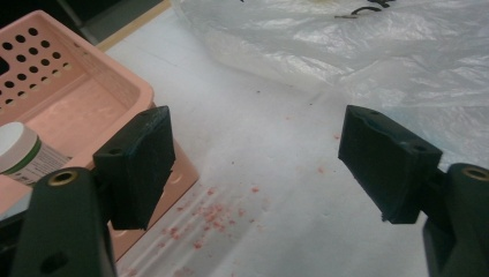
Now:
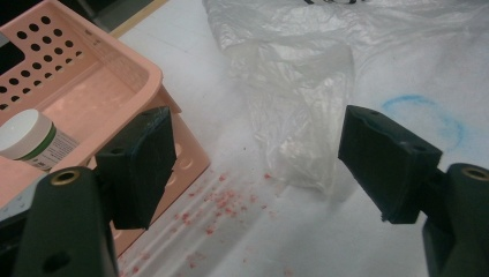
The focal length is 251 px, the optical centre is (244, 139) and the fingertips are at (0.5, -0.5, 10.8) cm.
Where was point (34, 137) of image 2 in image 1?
[19, 150]
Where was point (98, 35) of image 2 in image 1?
[85, 48]
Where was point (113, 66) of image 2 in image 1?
[101, 78]
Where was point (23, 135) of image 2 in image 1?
[7, 149]
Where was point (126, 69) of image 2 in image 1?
[115, 84]
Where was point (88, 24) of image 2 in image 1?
[75, 37]
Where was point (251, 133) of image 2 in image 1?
[240, 147]
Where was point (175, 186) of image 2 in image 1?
[165, 199]
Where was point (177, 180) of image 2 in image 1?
[166, 193]
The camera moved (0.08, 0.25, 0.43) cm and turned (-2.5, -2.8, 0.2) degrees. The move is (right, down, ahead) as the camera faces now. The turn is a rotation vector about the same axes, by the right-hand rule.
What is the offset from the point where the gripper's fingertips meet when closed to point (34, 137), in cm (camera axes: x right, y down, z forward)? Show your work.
Same point in image 1: (19, 150)
Lens distortion: small
Without the rotation = (19, 150) rotated by (2.5, 2.8, -0.2) degrees = (40, 140)
Shift in x = 40 - 34 = 6 px, too small to triangulate
Estimated depth ~ 18.4 cm
Right of the camera ~ -15.6 cm
Down from the camera ~ -0.1 cm
Offset = (right, down, depth) - fingertips = (-15.6, -0.1, 18.4) - (0.5, -0.5, 10.8) = (-16.1, 0.4, 7.6) cm
Between the fingers? no
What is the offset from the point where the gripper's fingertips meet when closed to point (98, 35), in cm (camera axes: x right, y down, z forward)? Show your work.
Same point in image 1: (85, 48)
Lens distortion: small
Without the rotation = (85, 48) rotated by (2.5, 2.8, -0.2) degrees = (99, 39)
Shift in y = 39 - 35 = 4 px, too small to triangulate
Estimated depth ~ 17.3 cm
Right of the camera = (x - centre x) * depth / focal length = (98 - 244) * 17.3 / 251 = -10.1 cm
Down from the camera = (y - centre y) * depth / focal length = (35 - 139) * 17.3 / 251 = -7.2 cm
Offset = (right, down, depth) - fingertips = (-10.1, -7.2, 17.3) - (0.5, -0.5, 10.8) = (-10.6, -6.7, 6.5) cm
Between the fingers? no
